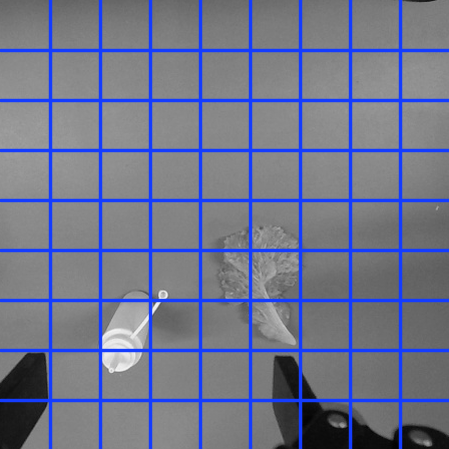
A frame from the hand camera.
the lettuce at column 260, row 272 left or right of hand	right
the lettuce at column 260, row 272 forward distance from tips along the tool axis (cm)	36
